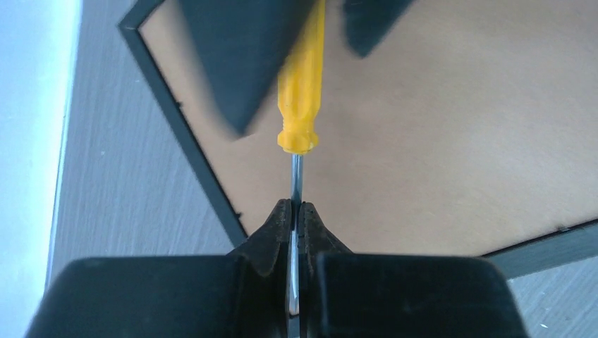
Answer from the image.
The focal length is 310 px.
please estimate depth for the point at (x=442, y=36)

about 0.19 m

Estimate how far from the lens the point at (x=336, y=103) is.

about 0.23 m

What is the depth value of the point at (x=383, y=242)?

about 0.23 m

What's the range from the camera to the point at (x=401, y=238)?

about 0.22 m

